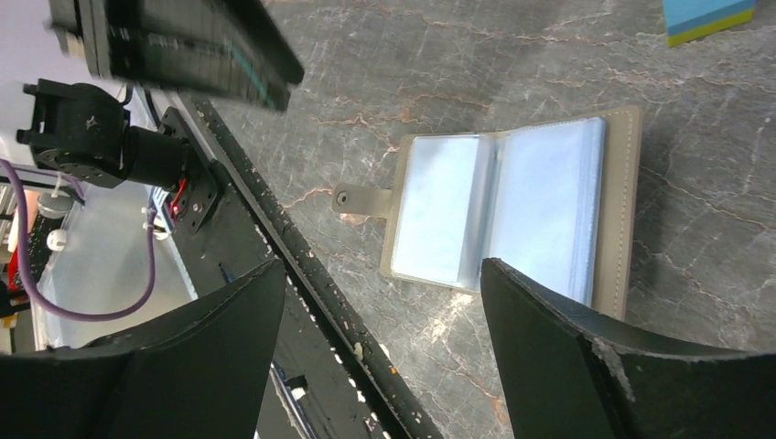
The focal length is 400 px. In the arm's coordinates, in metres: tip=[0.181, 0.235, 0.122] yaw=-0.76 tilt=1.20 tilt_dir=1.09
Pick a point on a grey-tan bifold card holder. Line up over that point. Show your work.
Grey-tan bifold card holder: pixel (515, 196)
Spot straight below the gripper: (493, 281)
Error right in the image ≈ 0.023 m
Error up in the image ≈ 0.045 m
Image right, in the arm's axes = (cos(yaw), sin(yaw)) = (cos(-0.76), sin(-0.76)) = (0.725, -0.689)
Image up, in the arm's axes = (-sin(yaw), cos(yaw)) = (0.689, 0.725)
Move = error right * image right + error up * image up = 0.023 * (0.725, -0.689) + 0.045 * (0.689, 0.725) = (0.048, 0.017) m
Target = tip + move = (0.181, 0.235) + (0.048, 0.017) = (0.229, 0.252) m
Length of the move = sqrt(0.048^2 + 0.017^2) = 0.051 m
Lined up before moving (within 0.02 m)? 0.051 >= 0.02, so no
